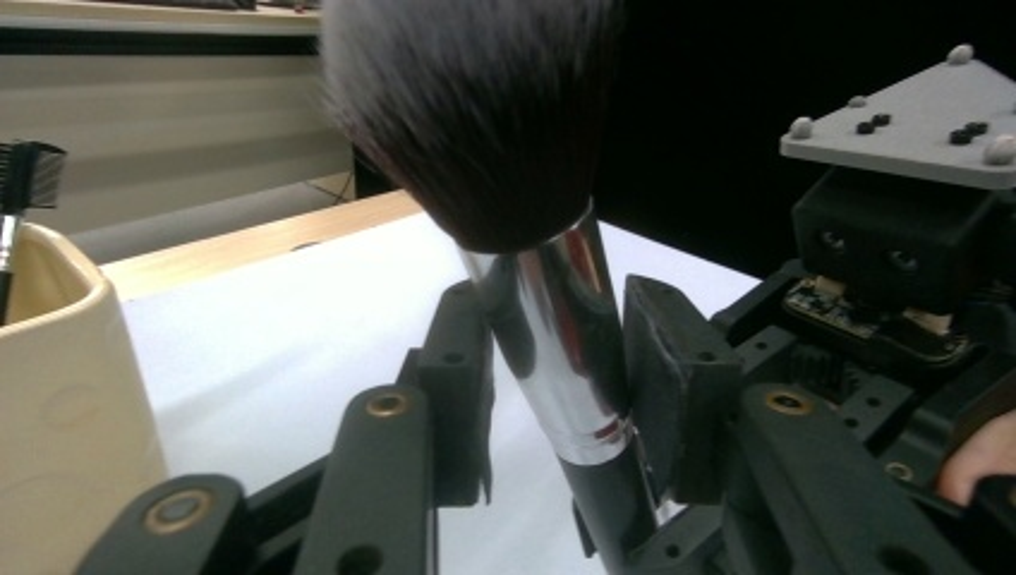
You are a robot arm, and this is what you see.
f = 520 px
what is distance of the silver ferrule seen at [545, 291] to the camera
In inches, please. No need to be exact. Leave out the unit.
3
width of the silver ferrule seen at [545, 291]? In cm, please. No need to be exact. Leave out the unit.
2
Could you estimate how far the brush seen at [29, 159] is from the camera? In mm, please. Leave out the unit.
186
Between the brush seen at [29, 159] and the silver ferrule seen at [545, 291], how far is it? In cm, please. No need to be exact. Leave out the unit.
21
